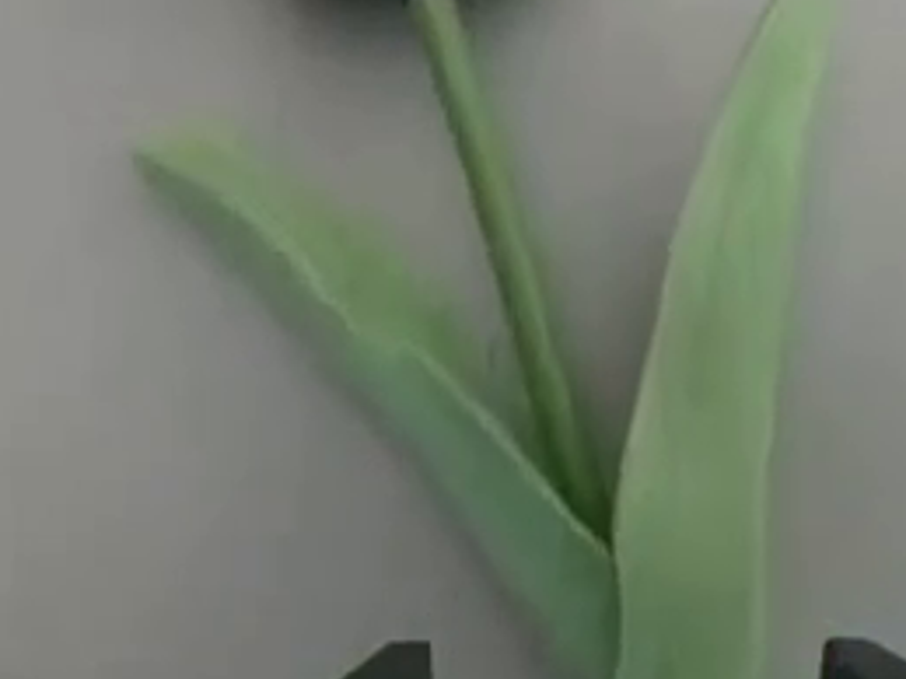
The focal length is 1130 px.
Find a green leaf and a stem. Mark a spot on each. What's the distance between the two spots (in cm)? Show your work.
Green leaf: pixel (697, 453), depth ≈ 11.9 cm
Stem: pixel (508, 243), depth ≈ 12.8 cm
Gap in the image plane ≈ 3.1 cm
Depth gap = 12.8 − 11.9 = 0.9 cm
Distance = √(gap in the image plane² + depth gap²) = √(3.1² + 0.9²) = 3.2 cm
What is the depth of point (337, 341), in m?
0.127
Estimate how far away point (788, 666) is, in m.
0.129
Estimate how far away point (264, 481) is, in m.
0.135
